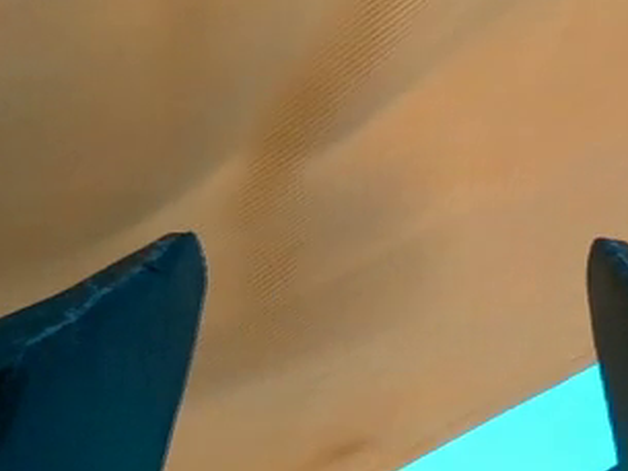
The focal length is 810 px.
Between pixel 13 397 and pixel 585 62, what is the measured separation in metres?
0.19

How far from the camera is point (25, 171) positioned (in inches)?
7.60

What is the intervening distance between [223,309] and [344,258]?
3.7 cm

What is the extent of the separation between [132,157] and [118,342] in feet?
0.30

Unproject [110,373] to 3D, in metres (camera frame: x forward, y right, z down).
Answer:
(0.114, -0.027, 0.018)

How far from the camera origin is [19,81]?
18.5 cm

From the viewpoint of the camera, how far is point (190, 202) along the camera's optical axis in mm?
214

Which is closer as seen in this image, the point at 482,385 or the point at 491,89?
the point at 491,89

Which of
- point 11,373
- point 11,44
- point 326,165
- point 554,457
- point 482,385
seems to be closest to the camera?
point 11,373

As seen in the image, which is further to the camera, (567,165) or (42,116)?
(567,165)

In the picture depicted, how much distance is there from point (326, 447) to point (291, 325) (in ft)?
0.16

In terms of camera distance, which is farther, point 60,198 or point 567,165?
point 567,165

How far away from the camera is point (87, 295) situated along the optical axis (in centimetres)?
11.6

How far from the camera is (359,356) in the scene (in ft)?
0.82

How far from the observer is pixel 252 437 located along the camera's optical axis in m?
0.25

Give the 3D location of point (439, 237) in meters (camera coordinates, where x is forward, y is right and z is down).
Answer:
(0.243, 0.038, 0.000)

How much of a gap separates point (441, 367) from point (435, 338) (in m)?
0.01

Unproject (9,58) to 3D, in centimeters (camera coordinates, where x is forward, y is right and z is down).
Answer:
(18.2, -6.6, -3.9)

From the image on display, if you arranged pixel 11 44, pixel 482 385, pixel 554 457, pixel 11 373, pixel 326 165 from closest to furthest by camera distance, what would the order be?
pixel 11 373
pixel 11 44
pixel 326 165
pixel 482 385
pixel 554 457

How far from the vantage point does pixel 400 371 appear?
0.845 feet

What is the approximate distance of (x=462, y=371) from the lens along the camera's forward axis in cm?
26.6

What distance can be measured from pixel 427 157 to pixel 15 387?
15.8 cm

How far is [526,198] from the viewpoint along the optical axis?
9.60 inches
